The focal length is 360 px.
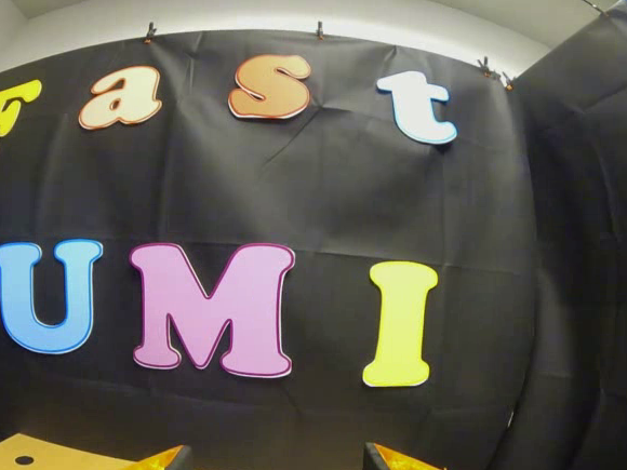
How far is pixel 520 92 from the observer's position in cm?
98.9

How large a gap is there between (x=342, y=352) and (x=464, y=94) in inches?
37.19

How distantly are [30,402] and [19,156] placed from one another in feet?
2.50

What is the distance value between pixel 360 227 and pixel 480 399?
1.966ft

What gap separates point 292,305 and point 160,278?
29.2 centimetres

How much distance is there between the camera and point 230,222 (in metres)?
0.73

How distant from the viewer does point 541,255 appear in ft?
2.85

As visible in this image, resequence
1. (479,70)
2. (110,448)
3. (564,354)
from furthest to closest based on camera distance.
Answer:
(479,70) > (564,354) > (110,448)

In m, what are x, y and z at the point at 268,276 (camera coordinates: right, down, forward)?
(-0.093, 0.096, 0.713)

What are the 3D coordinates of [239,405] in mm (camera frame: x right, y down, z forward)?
(-159, 423, 663)

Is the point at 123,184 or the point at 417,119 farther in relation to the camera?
the point at 417,119

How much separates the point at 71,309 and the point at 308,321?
1.806ft

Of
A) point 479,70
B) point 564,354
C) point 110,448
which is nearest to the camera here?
point 110,448

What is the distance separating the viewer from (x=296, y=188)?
77.7cm

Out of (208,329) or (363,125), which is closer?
(208,329)

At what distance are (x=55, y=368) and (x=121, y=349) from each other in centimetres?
20.4

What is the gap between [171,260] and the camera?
69.3 cm

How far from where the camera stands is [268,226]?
74.4 cm

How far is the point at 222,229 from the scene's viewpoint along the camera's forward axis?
2.382 feet

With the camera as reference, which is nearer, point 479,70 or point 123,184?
point 123,184

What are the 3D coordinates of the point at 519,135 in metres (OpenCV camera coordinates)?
(0.676, -0.405, 0.960)

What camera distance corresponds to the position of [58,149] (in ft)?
2.30

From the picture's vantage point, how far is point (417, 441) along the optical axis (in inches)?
27.66
